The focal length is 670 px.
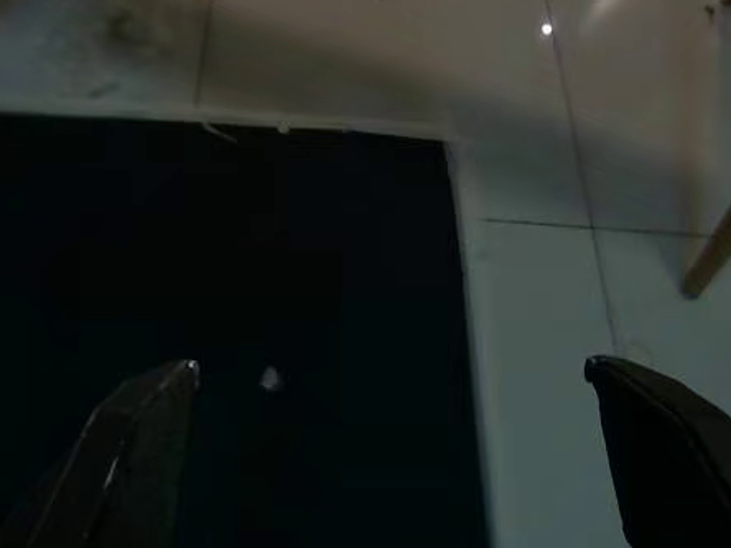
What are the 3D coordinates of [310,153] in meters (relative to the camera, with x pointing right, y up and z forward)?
(-0.076, 0.162, 0.908)

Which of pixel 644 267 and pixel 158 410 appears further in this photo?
pixel 644 267

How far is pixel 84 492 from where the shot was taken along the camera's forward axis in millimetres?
72

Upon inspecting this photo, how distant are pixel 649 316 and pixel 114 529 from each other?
0.899 meters

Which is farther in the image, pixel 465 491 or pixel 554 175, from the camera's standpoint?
pixel 554 175

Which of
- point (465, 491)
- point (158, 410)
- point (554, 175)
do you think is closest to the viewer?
point (158, 410)

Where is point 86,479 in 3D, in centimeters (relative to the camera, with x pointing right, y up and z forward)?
(-3.2, -2.3, 7.4)

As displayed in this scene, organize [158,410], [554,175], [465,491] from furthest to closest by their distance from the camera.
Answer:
[554,175] → [465,491] → [158,410]

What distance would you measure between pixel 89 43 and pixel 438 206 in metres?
0.544

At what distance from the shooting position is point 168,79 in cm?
93.1

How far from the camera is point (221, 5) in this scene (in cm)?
102.1

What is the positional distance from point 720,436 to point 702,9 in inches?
53.09

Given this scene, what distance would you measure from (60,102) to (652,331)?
833 mm

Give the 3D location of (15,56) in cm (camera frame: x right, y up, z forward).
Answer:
(-48.1, 29.8, 90.5)

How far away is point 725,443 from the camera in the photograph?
0.082 m

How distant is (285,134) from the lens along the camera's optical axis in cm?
91.6

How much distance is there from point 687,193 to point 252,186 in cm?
62.6

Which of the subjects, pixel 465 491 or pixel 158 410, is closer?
pixel 158 410

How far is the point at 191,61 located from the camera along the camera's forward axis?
956 mm

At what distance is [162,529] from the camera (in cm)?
8.9

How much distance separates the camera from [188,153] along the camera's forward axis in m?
0.874

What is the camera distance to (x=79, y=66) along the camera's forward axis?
0.916 meters

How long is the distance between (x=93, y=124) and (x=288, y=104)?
26.4 centimetres
